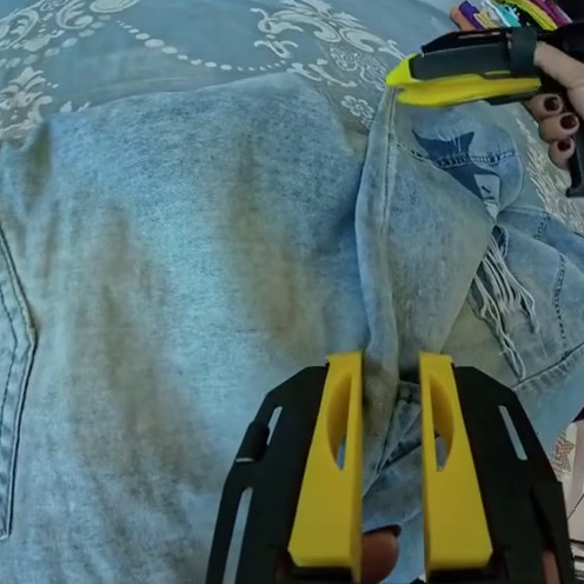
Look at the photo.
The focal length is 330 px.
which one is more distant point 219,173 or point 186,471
point 219,173
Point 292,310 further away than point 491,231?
No.
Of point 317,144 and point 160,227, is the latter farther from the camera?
No.
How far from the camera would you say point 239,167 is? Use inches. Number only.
6.8
